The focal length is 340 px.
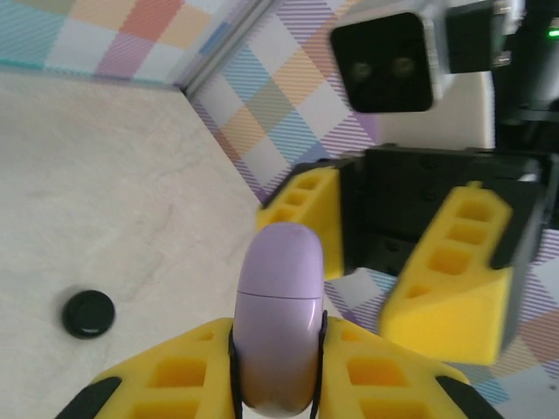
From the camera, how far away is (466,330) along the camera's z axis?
3.82 inches

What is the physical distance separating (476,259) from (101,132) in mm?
534

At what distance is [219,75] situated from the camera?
31.34 inches

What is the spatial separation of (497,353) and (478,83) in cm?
10.3

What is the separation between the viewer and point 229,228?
0.608 meters

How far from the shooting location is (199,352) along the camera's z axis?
72 mm

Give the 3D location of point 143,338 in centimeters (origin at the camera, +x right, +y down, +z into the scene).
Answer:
(-14.5, 14.1, 37.8)

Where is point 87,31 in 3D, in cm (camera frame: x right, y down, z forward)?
(-28.1, -26.9, 51.1)

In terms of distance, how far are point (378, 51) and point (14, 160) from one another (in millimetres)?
417

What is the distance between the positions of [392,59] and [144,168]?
18.59 inches

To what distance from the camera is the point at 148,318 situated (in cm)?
39.6

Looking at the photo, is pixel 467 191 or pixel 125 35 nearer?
pixel 467 191

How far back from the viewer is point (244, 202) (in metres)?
0.694

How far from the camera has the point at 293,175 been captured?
0.540 ft

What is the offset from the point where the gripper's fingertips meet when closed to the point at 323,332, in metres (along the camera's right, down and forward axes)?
(0.011, -0.007, -0.013)

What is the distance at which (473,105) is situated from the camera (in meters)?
0.145

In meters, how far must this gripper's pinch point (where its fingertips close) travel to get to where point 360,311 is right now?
0.746

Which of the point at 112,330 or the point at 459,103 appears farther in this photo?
the point at 112,330

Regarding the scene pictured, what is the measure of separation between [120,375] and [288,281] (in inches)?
1.46

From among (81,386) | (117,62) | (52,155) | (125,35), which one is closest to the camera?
(81,386)

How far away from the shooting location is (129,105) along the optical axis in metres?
0.597

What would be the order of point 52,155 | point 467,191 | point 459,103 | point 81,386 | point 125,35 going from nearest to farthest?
point 467,191, point 459,103, point 81,386, point 52,155, point 125,35

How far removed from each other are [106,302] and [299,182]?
28.8cm

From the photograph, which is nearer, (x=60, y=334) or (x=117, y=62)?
(x=60, y=334)

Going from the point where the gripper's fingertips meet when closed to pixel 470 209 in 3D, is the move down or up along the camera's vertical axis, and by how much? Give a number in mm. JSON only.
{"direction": "up", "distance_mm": 36}

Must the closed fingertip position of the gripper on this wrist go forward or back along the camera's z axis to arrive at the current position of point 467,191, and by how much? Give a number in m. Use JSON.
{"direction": "forward", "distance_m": 0.027}

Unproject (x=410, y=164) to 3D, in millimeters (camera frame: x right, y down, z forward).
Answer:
(62, -21, 156)
